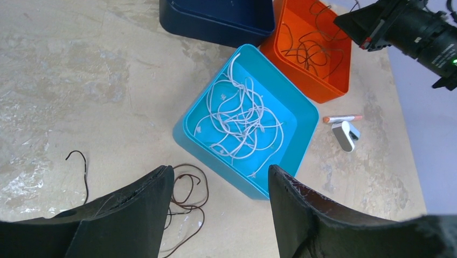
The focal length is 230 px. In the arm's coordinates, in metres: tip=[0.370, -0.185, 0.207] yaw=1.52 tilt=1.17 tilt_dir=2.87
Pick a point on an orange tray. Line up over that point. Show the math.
Orange tray: pixel (321, 80)
Going straight down, the gripper lands at: (160, 184)
Gap right in the image ~ 0.262 m
Gap up in the image ~ 0.192 m
Image right, in the arm's axes = (cos(yaw), sin(yaw)) = (cos(1.52), sin(1.52)) = (0.051, 0.999)
Image up, in the arm's axes = (-sin(yaw), cos(yaw)) = (-0.999, 0.051)
Move = gap right * image right + gap up * image up = 0.262 * (0.051, 0.999) + 0.192 * (-0.999, 0.051) = (-0.178, 0.272) m
Target = tip + move = (0.370, -0.185) + (-0.178, 0.272) = (0.192, 0.087) m
Length of the move = sqrt((-0.178)**2 + 0.272**2) = 0.325 m
Already lined up (within 0.02 m)? 0.325 >= 0.02, so no
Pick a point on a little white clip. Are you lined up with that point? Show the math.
Little white clip: pixel (346, 133)
Going straight down, the gripper lands at: (160, 184)
Gap right in the image ~ 0.361 m
Gap up in the image ~ 0.113 m
Image right, in the arm's axes = (cos(yaw), sin(yaw)) = (cos(1.52), sin(1.52)) = (0.051, 0.999)
Image up, in the arm's axes = (-sin(yaw), cos(yaw)) = (-0.999, 0.051)
Move = gap right * image right + gap up * image up = 0.361 * (0.051, 0.999) + 0.113 * (-0.999, 0.051) = (-0.094, 0.366) m
Target = tip + move = (0.370, -0.185) + (-0.094, 0.366) = (0.276, 0.181) m
Length of the move = sqrt((-0.094)**2 + 0.366**2) = 0.378 m
Lined up (within 0.02 m)? 0.378 >= 0.02, so no
